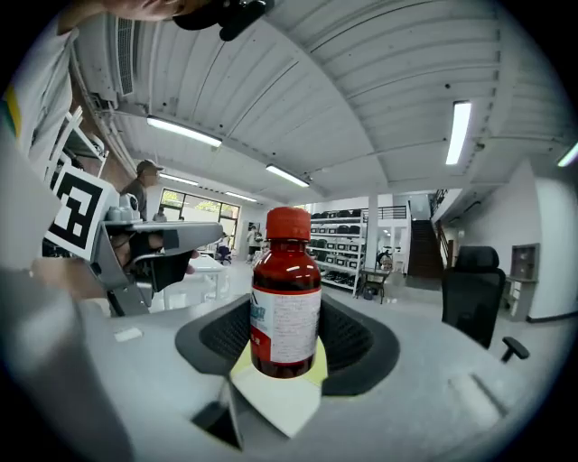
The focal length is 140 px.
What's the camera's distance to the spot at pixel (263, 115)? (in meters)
1.675 meters
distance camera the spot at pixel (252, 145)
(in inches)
94.8 inches
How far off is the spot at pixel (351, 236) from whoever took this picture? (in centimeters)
314.1 centimeters
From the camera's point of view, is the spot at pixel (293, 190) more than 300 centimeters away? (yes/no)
yes
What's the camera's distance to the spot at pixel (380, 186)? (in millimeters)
3058 millimeters
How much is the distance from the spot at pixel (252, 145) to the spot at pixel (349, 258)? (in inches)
131.0 inches
